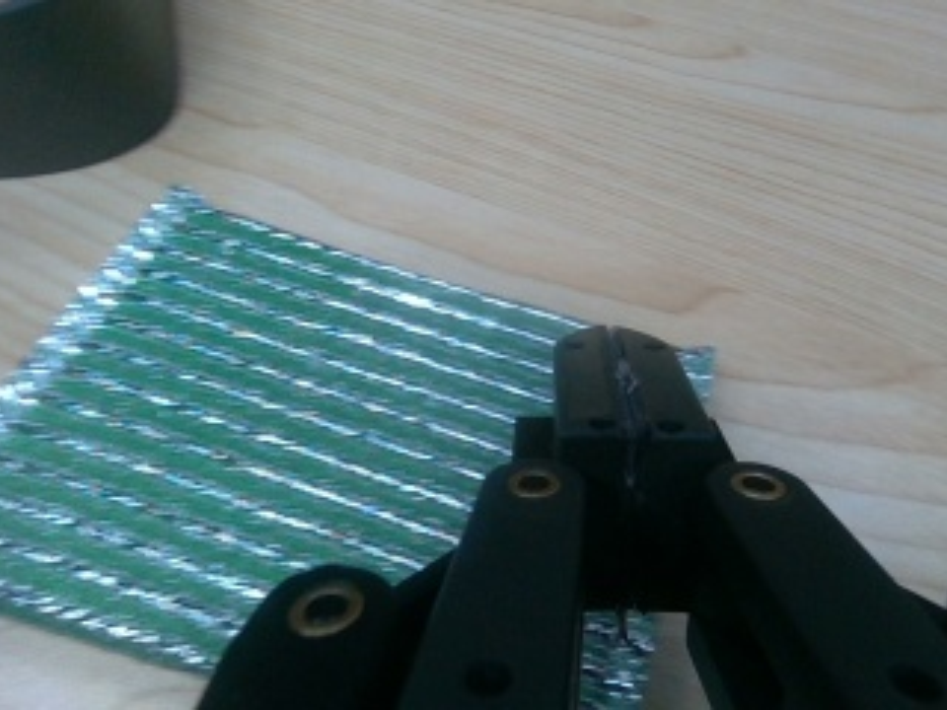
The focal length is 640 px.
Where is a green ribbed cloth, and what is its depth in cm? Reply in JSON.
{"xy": [247, 427], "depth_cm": 13.3}
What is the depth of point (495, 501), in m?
0.071
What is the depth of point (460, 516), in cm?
12.7
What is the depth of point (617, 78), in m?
0.197
